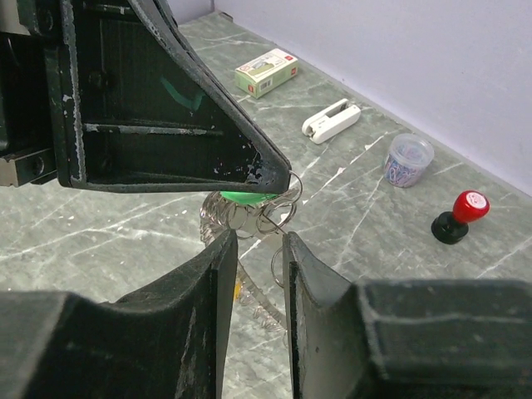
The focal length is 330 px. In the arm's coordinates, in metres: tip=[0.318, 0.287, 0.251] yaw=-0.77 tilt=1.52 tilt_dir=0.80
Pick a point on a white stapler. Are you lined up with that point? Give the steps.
White stapler: pixel (342, 114)
Spot straight below the gripper: (257, 348)
Gap right in the image ≈ 0.128 m
Gap up in the image ≈ 0.347 m
Image right, in the arm's axes = (cos(yaw), sin(yaw)) = (cos(-0.77), sin(-0.77)) = (0.718, -0.696)
Image up, in the arm's axes = (-sin(yaw), cos(yaw)) = (0.696, 0.718)
Move = gap right · image right + gap up · image up = 0.128 · (0.718, -0.696) + 0.347 · (0.696, 0.718) = (0.333, 0.160) m
Goal = tip + move = (0.318, 0.287) + (0.333, 0.160) = (0.651, 0.447) m
Length of the move = √(0.333² + 0.160²) = 0.369 m
Lined up (within 0.02 m)? 0.369 ≥ 0.02, so no
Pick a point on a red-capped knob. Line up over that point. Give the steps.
Red-capped knob: pixel (471, 204)
Spot straight below the gripper: (257, 348)
Gap right in the image ≈ 0.246 m
Gap up in the image ≈ 0.145 m
Image right, in the arm's axes = (cos(yaw), sin(yaw)) = (cos(-0.77), sin(-0.77)) = (0.718, -0.696)
Image up, in the arm's axes = (-sin(yaw), cos(yaw)) = (0.696, 0.718)
Move = gap right · image right + gap up · image up = 0.246 · (0.718, -0.696) + 0.145 · (0.696, 0.718) = (0.278, -0.067) m
Goal = tip + move = (0.318, 0.287) + (0.278, -0.067) = (0.596, 0.220) m
Length of the move = √(0.278² + (-0.067)²) = 0.286 m
Lined up to begin with (within 0.02 m)? 0.286 ≥ 0.02, so no
